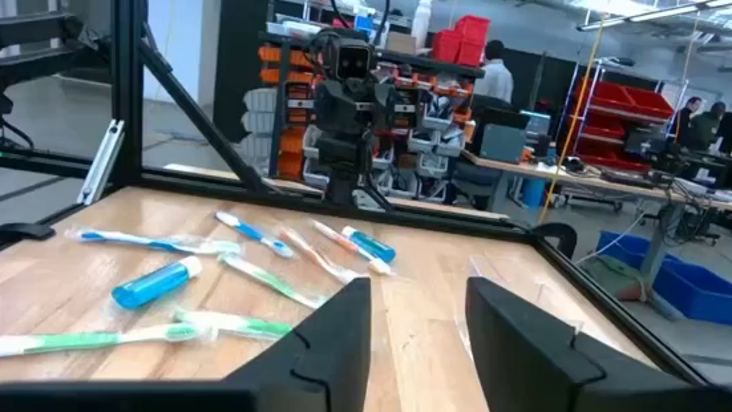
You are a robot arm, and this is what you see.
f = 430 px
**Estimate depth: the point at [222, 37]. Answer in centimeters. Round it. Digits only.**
432

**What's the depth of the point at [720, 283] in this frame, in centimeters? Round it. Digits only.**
267

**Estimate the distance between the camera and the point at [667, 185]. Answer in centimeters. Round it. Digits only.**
258

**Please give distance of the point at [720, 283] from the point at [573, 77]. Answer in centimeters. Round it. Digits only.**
300

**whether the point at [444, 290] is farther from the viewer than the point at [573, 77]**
no

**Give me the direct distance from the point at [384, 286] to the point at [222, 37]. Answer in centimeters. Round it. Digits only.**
442

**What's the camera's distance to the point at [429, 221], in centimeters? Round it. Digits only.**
77

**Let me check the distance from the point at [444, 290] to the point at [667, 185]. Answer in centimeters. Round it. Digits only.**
270

